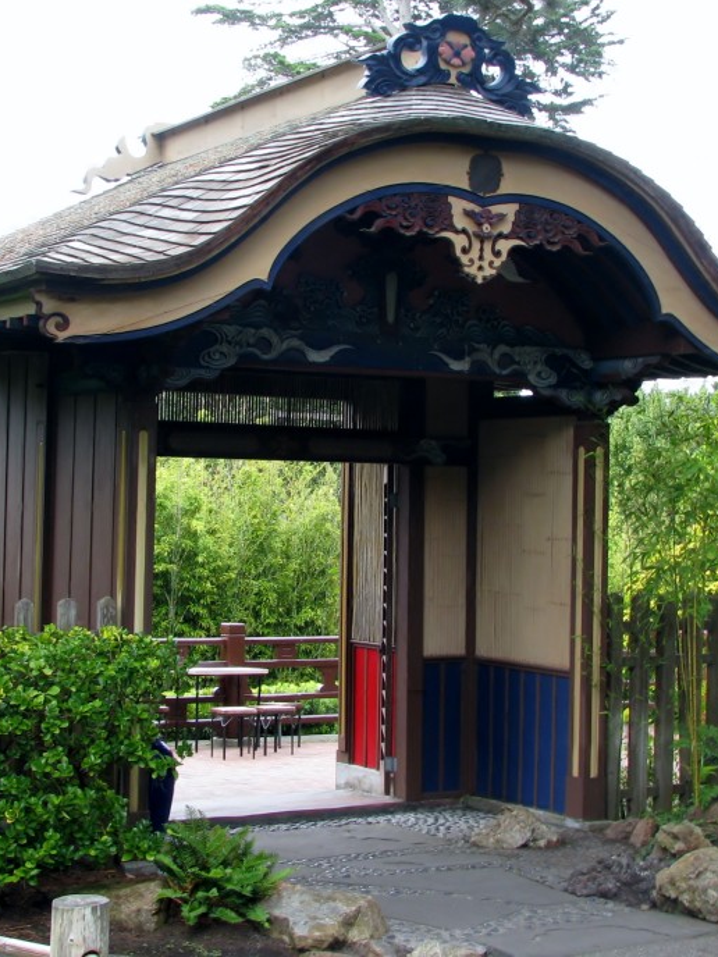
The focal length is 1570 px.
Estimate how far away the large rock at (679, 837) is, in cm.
808.6
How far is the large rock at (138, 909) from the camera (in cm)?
675.8
